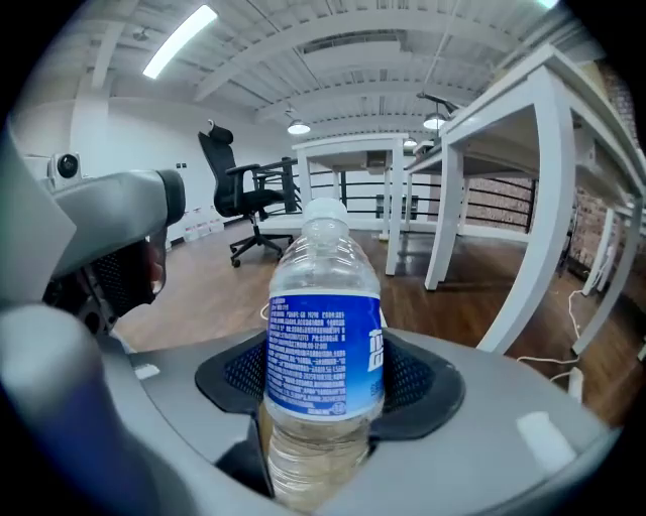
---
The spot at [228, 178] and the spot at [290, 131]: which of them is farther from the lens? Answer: The spot at [290, 131].
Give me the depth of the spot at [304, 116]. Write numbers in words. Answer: Three hundred eighty-three centimetres.
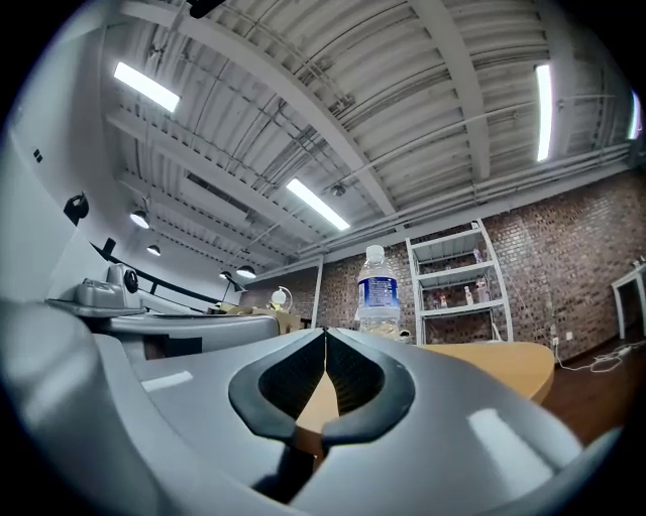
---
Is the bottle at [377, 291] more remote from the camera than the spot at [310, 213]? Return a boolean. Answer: False
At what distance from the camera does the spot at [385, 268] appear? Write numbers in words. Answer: Twenty-three centimetres.
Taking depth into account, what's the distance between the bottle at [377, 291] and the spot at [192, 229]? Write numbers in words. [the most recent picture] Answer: Six hundred two centimetres.
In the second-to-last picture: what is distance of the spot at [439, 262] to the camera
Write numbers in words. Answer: Sixty-three centimetres.
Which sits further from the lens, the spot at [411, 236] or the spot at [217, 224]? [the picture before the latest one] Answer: The spot at [217, 224].
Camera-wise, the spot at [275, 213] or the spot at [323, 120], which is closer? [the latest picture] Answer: The spot at [323, 120].
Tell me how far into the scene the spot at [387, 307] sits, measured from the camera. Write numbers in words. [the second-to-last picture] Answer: Sixty-four centimetres.
